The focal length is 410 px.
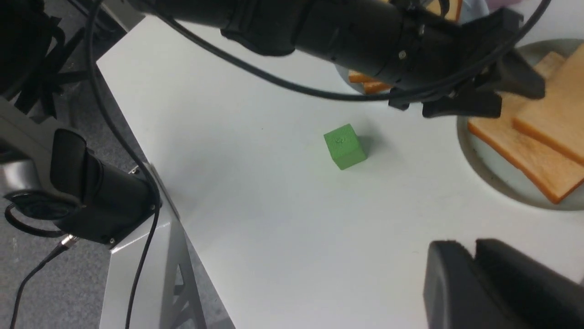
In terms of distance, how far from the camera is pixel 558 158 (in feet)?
1.299

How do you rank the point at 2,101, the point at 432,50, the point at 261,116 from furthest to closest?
the point at 261,116 → the point at 2,101 → the point at 432,50

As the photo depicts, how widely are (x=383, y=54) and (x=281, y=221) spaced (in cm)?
25.7

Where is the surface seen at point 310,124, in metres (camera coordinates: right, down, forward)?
(0.013, -0.062, 0.543)

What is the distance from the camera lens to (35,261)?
1738mm

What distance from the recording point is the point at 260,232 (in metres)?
0.512

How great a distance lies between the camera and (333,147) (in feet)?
1.562

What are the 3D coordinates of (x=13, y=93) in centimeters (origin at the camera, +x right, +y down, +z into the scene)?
(-100.3, -27.4, 144.4)

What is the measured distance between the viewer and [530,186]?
412 mm

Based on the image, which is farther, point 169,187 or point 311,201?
point 169,187

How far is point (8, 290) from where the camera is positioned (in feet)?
5.694

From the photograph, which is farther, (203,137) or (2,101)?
(203,137)

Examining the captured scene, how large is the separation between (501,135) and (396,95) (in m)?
0.163

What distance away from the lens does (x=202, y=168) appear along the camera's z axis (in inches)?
23.01

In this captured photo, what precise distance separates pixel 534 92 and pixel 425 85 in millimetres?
97

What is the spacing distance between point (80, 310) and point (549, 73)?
1691 millimetres

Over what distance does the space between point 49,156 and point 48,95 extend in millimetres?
1582

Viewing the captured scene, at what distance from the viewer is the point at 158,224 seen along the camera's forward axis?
575 millimetres

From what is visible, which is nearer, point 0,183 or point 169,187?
point 0,183

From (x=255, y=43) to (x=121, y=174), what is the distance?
1.089 feet

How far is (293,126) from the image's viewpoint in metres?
0.552

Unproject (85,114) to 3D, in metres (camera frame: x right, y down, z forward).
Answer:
(-0.961, -0.254, 1.853)

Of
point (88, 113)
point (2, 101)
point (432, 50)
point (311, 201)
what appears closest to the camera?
point (432, 50)
